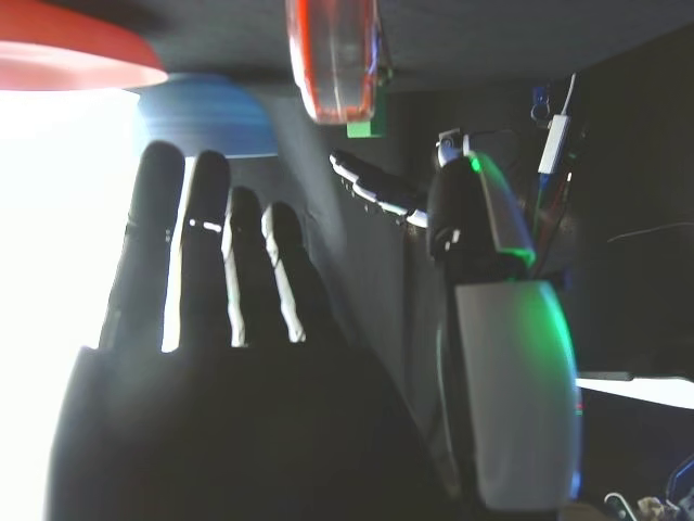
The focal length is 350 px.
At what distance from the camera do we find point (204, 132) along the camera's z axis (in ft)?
0.96

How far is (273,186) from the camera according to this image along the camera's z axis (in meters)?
0.67

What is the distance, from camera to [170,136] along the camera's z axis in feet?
0.95
